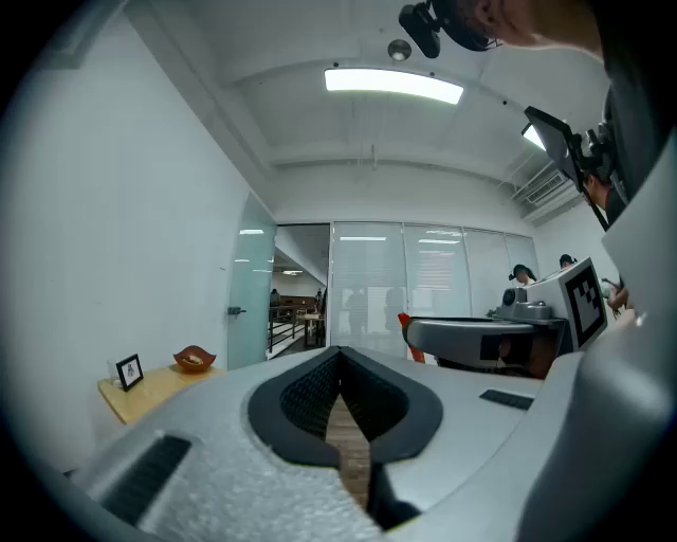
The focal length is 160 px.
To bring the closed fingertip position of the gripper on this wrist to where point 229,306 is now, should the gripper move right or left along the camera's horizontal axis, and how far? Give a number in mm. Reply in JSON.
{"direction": "left", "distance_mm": 1085}

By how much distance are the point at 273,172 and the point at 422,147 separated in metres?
2.572

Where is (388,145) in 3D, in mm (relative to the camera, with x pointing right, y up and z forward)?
(785, 1988, 2113)

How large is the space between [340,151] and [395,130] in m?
0.892

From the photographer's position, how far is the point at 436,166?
2.402 metres

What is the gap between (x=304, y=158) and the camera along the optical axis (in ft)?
7.251

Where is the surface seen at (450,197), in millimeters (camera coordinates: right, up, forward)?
(1984, 1303, 2389)

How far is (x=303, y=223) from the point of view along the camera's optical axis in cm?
240.8

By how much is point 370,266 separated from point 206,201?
204.4cm

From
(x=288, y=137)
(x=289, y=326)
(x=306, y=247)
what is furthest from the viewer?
(x=289, y=326)

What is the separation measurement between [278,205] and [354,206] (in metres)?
1.261

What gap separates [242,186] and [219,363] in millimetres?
1918

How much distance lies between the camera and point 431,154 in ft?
6.829

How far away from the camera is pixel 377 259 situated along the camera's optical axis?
7.394 feet

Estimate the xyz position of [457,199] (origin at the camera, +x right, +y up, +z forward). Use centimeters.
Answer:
(214.1, 127.9, 237.6)

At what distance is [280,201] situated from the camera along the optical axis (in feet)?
8.145

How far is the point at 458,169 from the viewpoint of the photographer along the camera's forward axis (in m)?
2.351

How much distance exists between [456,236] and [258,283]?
120.96 inches

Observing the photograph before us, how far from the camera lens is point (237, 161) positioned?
163.8 centimetres

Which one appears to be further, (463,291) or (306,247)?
(306,247)

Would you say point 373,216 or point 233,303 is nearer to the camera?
point 233,303

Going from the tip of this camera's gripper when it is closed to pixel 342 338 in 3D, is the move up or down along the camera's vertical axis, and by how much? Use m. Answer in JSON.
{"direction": "down", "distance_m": 0.878}

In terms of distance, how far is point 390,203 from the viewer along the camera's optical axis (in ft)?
7.888

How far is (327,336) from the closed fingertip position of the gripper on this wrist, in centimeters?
215.1

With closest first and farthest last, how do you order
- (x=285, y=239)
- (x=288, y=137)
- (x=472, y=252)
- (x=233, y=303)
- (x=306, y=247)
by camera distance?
(x=233, y=303) → (x=288, y=137) → (x=472, y=252) → (x=285, y=239) → (x=306, y=247)

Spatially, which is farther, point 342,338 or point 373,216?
point 373,216

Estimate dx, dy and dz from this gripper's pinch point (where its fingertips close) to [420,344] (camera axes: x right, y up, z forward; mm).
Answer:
(58, -7, 5)
